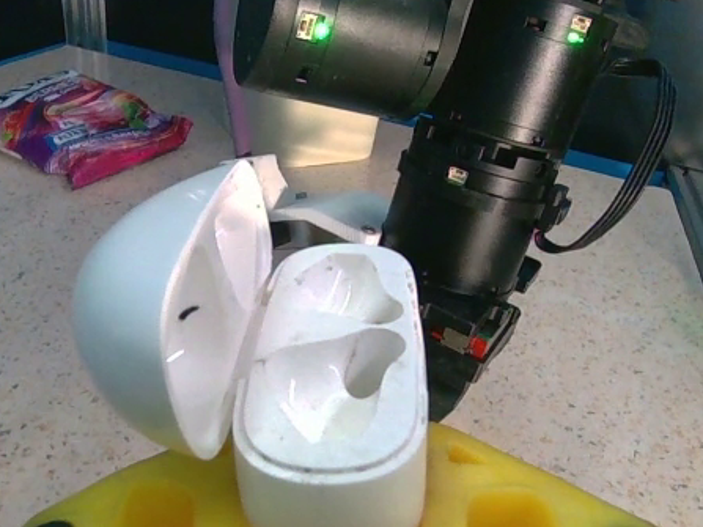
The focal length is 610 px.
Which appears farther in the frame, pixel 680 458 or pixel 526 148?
pixel 680 458

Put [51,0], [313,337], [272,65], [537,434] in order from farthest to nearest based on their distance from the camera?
1. [51,0]
2. [537,434]
3. [272,65]
4. [313,337]

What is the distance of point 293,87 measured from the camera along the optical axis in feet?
0.613

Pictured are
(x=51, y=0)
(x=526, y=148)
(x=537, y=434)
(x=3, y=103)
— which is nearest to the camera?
(x=526, y=148)

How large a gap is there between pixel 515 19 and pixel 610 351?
0.250m

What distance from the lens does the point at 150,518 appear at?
0.069 metres

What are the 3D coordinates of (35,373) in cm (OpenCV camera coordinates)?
(-15.6, 5.4, 29.7)

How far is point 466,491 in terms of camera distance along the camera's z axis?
0.069 metres

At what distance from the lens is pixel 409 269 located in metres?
0.088

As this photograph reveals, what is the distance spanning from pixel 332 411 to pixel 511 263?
17.6 centimetres

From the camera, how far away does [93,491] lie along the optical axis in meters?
0.068

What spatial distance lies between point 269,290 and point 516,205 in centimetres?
15.1

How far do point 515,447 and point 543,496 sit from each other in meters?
0.253

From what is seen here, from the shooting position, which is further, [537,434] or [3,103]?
[3,103]

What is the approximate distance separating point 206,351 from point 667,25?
67.0 centimetres

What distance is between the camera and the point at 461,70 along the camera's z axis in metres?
0.209

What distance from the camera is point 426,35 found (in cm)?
18.4

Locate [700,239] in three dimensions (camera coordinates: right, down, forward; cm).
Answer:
(29.3, -2.0, 52.0)

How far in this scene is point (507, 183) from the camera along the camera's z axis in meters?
0.213

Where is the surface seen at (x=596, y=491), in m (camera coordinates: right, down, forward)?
(0.114, 0.106, 0.290)

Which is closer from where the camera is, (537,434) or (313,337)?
(313,337)

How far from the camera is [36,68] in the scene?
0.650 meters
